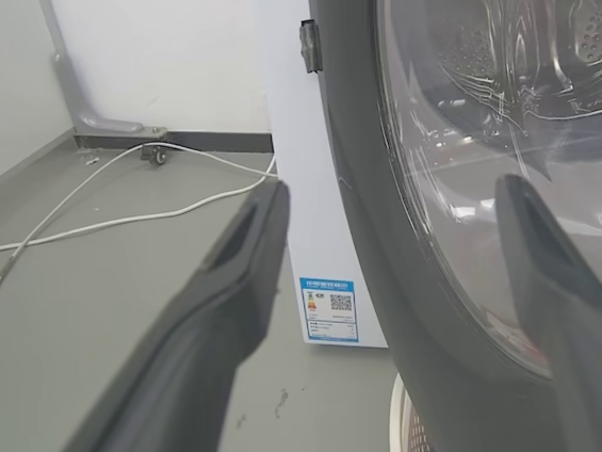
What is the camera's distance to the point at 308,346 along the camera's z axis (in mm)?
780

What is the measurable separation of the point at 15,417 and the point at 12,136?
630 mm

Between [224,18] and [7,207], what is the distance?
0.598 meters

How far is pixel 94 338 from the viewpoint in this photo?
87.5 cm

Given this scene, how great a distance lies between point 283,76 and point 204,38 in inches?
28.24

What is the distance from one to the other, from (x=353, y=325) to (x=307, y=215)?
0.177 meters

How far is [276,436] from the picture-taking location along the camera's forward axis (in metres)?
0.679

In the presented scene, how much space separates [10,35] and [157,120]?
33.3 cm

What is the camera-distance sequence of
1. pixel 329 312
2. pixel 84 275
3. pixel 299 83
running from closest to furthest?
pixel 299 83, pixel 329 312, pixel 84 275

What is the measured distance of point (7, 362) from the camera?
86.4 centimetres

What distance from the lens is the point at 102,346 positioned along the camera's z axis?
2.810ft

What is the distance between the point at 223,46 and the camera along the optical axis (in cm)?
115.7

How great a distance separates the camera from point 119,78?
1.276 meters

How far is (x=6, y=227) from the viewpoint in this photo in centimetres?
116.8

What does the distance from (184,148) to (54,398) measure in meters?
0.686

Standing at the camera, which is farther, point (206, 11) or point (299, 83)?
point (206, 11)

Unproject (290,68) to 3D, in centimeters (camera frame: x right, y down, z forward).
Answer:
(-1.2, -15.2, 50.8)

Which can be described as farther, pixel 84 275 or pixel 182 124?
pixel 182 124

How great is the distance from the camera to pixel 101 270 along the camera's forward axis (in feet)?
3.324

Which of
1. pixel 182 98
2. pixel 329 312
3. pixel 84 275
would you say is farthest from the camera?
pixel 182 98

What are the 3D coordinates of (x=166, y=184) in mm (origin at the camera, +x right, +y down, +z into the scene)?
(-289, -94, 1235)

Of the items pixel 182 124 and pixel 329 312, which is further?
pixel 182 124

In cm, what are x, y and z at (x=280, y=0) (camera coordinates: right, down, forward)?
(-2.1, -20.5, 47.0)
